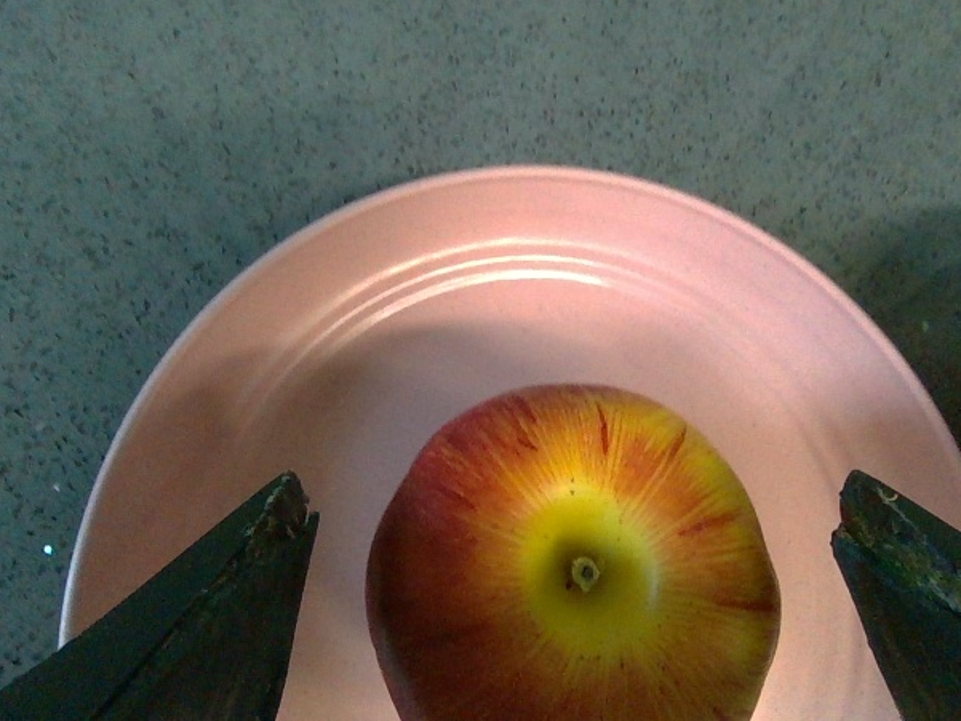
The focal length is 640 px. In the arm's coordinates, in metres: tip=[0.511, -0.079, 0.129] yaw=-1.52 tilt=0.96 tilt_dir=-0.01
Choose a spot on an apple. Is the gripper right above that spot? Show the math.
Apple: at (571, 565)
Spot straight below the gripper: (560, 480)
Error right in the picture ≈ 0.000 m
Error up in the picture ≈ -0.013 m
Picture right, in the arm's axes = (cos(yaw), sin(yaw)) = (cos(-1.52), sin(-1.52)) = (0.051, -0.999)
Picture up, in the arm's axes = (-sin(yaw), cos(yaw)) = (0.999, 0.051)
Move = error right × picture right + error up × picture up = 0.000 × (0.051, -0.999) + (-0.013) × (0.999, 0.051) = (-0.013, -0.001) m
New position = tip + move = (0.511, -0.079) + (-0.013, -0.001) = (0.498, -0.080) m
Distance to move = √((-0.013)² + (-0.001)²) = 0.013 m
Lined up (within 0.02 m)? 0.013 < 0.02, so yes
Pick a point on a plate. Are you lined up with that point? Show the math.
Plate: at (443, 293)
Spot straight below the gripper: (560, 480)
Error right in the picture ≈ -0.021 m
Error up in the picture ≈ 0.063 m
Picture right, in the arm's axes = (cos(yaw), sin(yaw)) = (cos(-1.52), sin(-1.52)) = (0.051, -0.999)
Picture up, in the arm's axes = (-sin(yaw), cos(yaw)) = (0.999, 0.051)
Move = error right × picture right + error up × picture up = -0.021 × (0.051, -0.999) + 0.063 × (0.999, 0.051) = (0.062, 0.024) m
New position = tip + move = (0.511, -0.079) + (0.062, 0.024) = (0.573, -0.055) m
Distance to move = √(0.062² + 0.024²) = 0.066 m
Lined up (within 0.02 m)? 0.066 ≥ 0.02, so no
